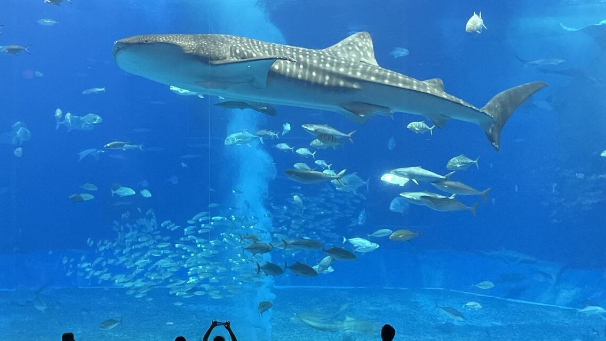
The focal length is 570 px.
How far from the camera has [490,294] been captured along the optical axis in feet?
85.6

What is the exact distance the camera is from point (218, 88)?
726 centimetres

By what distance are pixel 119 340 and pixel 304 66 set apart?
10.7 m

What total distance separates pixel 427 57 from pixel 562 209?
524 inches

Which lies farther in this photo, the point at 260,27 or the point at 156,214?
the point at 156,214

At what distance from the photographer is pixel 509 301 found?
24.4 meters

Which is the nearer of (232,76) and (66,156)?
(232,76)

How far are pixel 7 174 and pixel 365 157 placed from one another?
29.1m

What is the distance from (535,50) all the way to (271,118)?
20.0 meters

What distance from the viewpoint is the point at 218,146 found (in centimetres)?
3314

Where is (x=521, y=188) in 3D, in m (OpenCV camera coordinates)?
(19.46, 1.73, 55.24)

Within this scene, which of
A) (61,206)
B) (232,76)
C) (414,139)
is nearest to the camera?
(232,76)

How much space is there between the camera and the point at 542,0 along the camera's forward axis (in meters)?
37.0

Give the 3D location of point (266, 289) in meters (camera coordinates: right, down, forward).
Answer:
(-1.40, 4.53, 21.52)

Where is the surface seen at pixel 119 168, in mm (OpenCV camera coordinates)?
(-15376, -220, 46284)

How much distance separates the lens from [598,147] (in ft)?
128

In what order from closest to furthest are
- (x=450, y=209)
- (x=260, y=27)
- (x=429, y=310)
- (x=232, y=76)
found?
(x=232, y=76) → (x=450, y=209) → (x=429, y=310) → (x=260, y=27)

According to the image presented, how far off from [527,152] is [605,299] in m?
26.1

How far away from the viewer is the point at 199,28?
3078cm

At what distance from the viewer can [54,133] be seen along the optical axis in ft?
161

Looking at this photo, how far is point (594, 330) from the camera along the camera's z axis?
1867 centimetres

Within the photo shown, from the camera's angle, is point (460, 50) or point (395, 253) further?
point (460, 50)

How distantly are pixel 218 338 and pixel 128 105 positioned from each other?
57.1m
